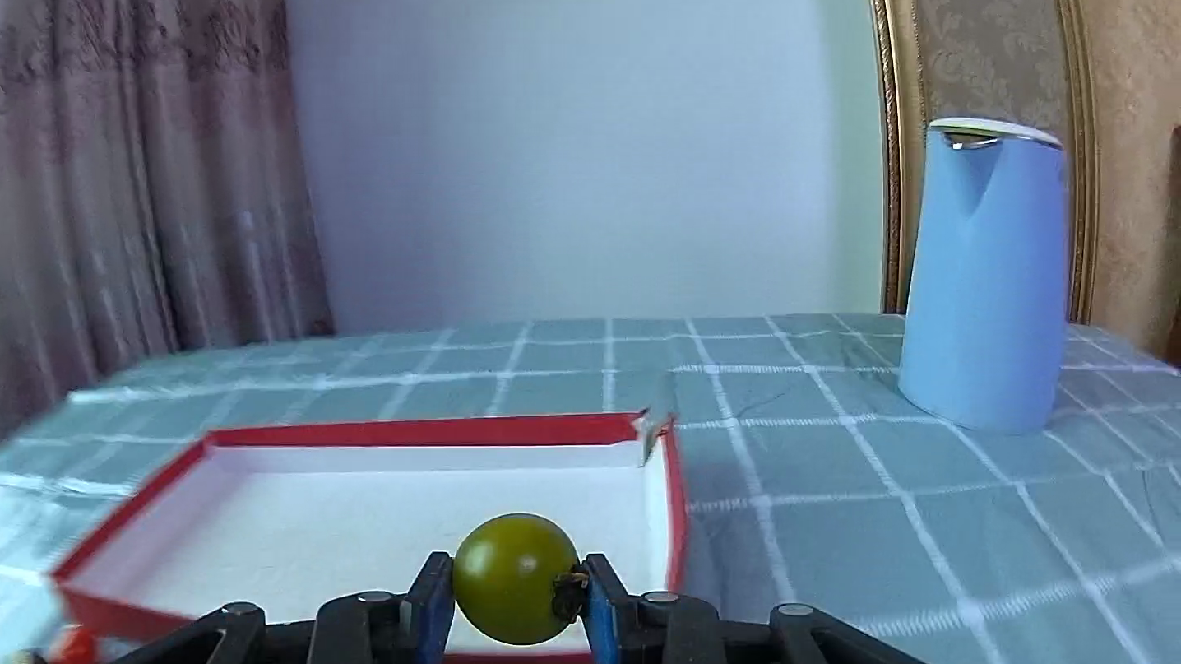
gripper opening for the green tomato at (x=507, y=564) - 2.2 centimeters
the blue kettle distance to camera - 34.6 centimeters
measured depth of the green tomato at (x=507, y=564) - 12.5 centimeters
